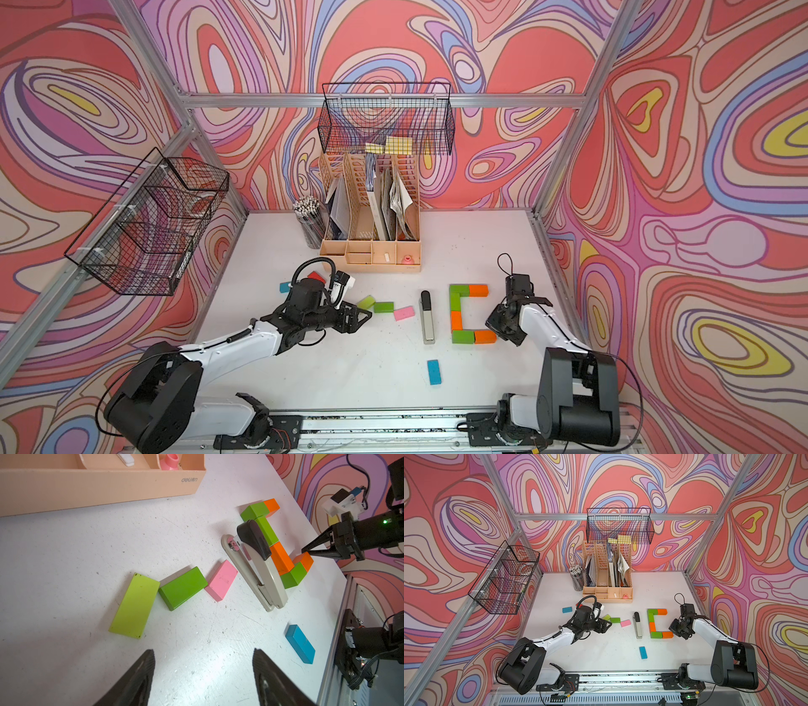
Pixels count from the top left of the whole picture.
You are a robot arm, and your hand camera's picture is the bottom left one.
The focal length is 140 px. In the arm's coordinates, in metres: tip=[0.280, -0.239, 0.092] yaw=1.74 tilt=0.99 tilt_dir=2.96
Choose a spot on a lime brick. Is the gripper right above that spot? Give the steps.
Lime brick: at (135, 605)
Spot straight below the gripper: (170, 653)
Offset right in the image ≈ -0.044 m
Offset up in the image ≈ 0.042 m
Image right, in the arm's axes = (cos(yaw), sin(yaw)) = (cos(1.74), sin(1.74)) = (-0.168, 0.986)
Image up, in the arm's axes = (-sin(yaw), cos(yaw)) = (-0.986, -0.168)
Move = offset right · image right + offset up · image up = -0.044 · (-0.168, 0.986) + 0.042 · (-0.986, -0.168) = (-0.034, -0.050) m
New position = tip + move = (0.280, -0.239) + (-0.034, -0.050) = (0.246, -0.289) m
Length of the move = √((-0.034)² + (-0.050)²) = 0.060 m
Lined up (within 0.02 m)? 0.060 ≥ 0.02, so no
